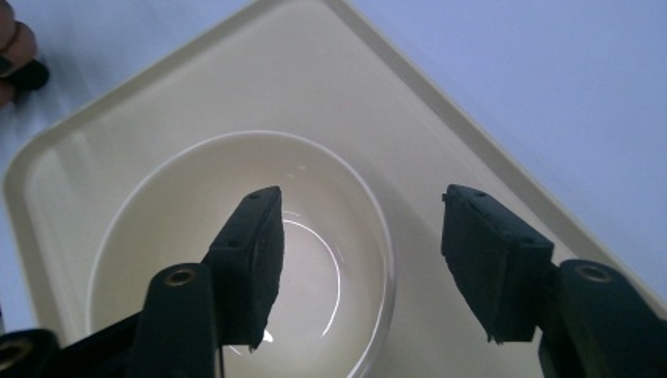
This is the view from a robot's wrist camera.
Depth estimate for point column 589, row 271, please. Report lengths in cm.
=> Around 6.5 cm.
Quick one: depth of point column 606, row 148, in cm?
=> Roughly 19.2 cm.
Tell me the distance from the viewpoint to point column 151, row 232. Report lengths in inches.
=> That's 6.0 in.
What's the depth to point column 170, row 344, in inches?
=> Point column 170, row 344 sits about 2.0 in away.
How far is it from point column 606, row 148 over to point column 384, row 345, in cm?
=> roughly 16.5 cm
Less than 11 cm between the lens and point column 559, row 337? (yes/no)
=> yes
